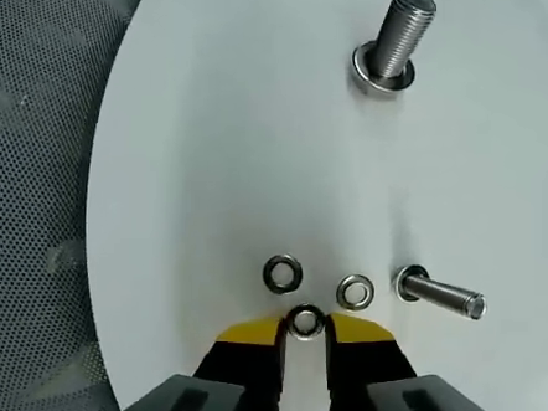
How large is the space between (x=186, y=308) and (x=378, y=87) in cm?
15.5

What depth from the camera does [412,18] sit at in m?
0.076

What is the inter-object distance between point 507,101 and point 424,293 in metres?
0.166

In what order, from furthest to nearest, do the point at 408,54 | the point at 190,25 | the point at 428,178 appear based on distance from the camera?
1. the point at 190,25
2. the point at 428,178
3. the point at 408,54

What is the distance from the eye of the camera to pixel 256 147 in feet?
0.444

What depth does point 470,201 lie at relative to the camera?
0.123m

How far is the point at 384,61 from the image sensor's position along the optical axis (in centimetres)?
10.9

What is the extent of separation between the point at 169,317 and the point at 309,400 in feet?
0.297

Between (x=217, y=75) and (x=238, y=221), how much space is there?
9.0cm

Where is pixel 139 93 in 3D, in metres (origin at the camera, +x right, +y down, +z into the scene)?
(-0.091, -0.073, 0.147)

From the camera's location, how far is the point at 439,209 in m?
0.124

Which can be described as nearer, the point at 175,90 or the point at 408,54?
the point at 408,54

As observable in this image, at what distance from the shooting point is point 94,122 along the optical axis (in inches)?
6.53

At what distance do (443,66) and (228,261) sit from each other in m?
0.186

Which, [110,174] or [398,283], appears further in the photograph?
[110,174]

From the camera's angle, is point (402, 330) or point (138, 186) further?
point (138, 186)

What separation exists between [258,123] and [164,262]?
0.298 feet

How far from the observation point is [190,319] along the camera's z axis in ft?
0.416

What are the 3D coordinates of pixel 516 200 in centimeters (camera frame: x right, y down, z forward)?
(16.1, -0.3, 11.9)

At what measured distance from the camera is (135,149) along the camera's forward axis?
0.142 m

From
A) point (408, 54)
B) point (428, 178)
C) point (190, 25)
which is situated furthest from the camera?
point (190, 25)

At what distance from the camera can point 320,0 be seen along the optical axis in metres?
0.148

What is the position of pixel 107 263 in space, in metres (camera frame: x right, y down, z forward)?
(-0.102, 0.035, 0.134)
